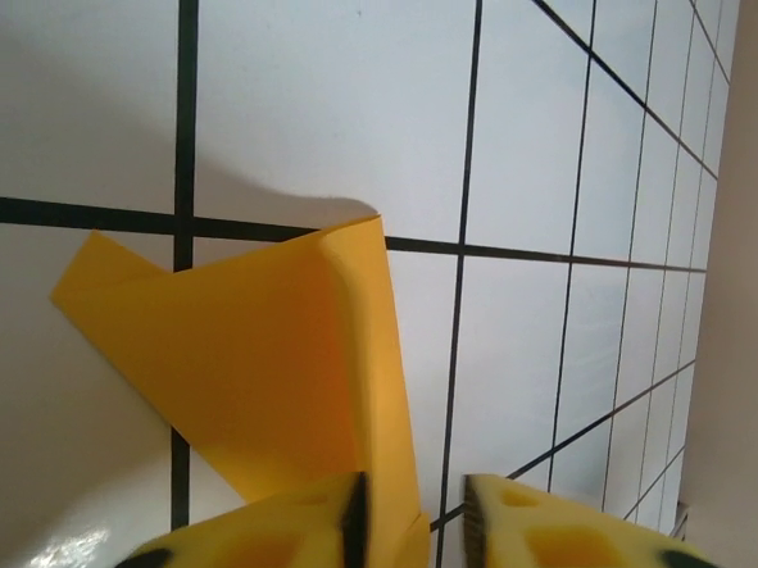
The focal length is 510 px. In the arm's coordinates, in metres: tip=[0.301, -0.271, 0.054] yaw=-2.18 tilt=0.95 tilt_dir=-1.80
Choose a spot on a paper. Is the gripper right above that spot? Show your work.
Paper: at (257, 346)
Going straight down, the gripper lands at: (301, 450)
Error right in the picture ≈ -0.010 m
Error up in the picture ≈ 0.025 m
Picture right, in the arm's axes = (cos(yaw), sin(yaw)) = (cos(-2.18), sin(-2.18)) = (-0.572, -0.820)
Picture up, in the arm's axes = (-sin(yaw), cos(yaw)) = (0.820, -0.572)
Move = error right × picture right + error up × picture up = -0.010 × (-0.572, -0.820) + 0.025 × (0.820, -0.572) = (0.026, -0.006) m
Goal = tip + move = (0.301, -0.271) + (0.026, -0.006) = (0.327, -0.277) m
Distance to move = √(0.026² + (-0.006)²) = 0.027 m
Lined up (within 0.02 m)? 0.027 ≥ 0.02, so no
